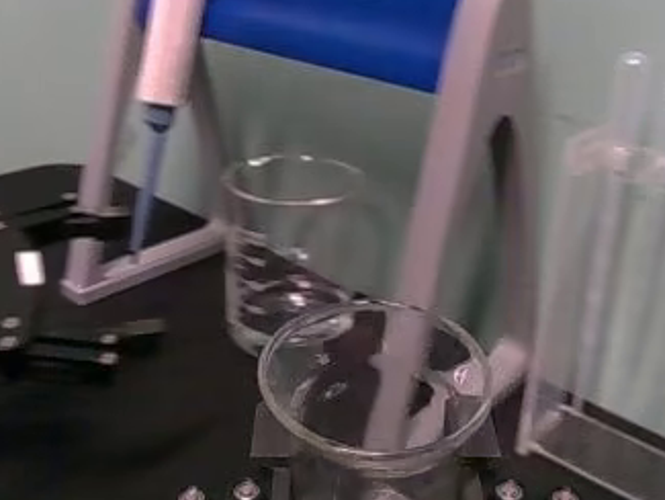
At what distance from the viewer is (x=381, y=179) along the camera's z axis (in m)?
0.588

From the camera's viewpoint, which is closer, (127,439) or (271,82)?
(127,439)

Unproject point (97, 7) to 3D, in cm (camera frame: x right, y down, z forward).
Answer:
(-23.2, -23.9, 77.4)

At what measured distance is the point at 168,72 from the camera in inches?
19.41

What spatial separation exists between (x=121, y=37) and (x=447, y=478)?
1.511 feet

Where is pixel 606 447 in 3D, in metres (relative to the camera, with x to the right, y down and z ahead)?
(0.157, 0.112, 0.471)

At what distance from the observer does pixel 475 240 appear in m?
0.546

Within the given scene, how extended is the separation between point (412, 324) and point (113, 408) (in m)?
0.362

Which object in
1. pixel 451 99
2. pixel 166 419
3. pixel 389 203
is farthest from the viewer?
pixel 389 203

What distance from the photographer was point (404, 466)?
14.3 centimetres

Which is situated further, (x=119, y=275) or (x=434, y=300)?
(x=119, y=275)

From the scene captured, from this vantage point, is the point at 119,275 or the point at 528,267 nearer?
the point at 528,267

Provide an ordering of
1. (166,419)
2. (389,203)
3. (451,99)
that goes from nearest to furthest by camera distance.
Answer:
(451,99), (166,419), (389,203)

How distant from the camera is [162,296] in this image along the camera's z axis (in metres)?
0.609

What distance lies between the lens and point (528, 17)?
1.285 ft

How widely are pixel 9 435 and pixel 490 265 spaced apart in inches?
12.30

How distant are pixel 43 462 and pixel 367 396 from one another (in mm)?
329

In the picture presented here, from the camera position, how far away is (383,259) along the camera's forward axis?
0.611 metres

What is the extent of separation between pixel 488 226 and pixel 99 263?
0.984ft

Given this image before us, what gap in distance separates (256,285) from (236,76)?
221 mm

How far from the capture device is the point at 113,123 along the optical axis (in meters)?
0.552

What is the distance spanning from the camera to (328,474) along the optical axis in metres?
0.147

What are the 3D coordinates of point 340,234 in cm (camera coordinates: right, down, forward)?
(0.5, -1.0, 51.5)
